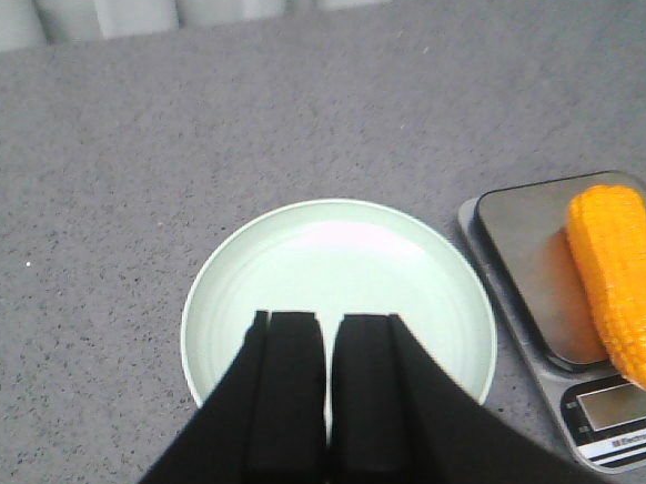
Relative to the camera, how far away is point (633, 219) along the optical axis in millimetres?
352

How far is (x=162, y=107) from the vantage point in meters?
0.52

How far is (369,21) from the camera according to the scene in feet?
2.05

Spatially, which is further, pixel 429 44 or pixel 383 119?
pixel 429 44

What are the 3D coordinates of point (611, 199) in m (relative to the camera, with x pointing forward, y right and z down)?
(0.362, 0.192, -0.029)

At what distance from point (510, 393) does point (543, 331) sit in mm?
45

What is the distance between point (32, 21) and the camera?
1.840 feet

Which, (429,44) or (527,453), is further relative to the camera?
(429,44)

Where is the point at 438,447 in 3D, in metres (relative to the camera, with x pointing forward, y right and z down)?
(0.071, 0.015, 0.026)

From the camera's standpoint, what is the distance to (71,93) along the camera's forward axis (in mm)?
527

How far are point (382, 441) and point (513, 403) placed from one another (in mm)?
298

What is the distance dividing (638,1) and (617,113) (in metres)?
0.24

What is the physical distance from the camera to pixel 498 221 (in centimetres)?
39.8

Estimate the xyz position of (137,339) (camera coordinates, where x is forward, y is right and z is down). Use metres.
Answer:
(0.367, -0.123, 0.064)

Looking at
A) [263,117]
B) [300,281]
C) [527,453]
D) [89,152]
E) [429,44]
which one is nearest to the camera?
[527,453]

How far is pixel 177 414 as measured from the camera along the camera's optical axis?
336 mm

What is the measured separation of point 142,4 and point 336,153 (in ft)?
0.89

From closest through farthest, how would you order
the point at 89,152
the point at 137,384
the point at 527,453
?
the point at 527,453 < the point at 137,384 < the point at 89,152

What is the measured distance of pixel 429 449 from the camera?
0.07m

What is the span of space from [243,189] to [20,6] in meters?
0.32

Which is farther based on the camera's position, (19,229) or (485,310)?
(19,229)

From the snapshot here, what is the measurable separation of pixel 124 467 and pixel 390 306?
0.19m

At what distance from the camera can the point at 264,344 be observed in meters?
0.10
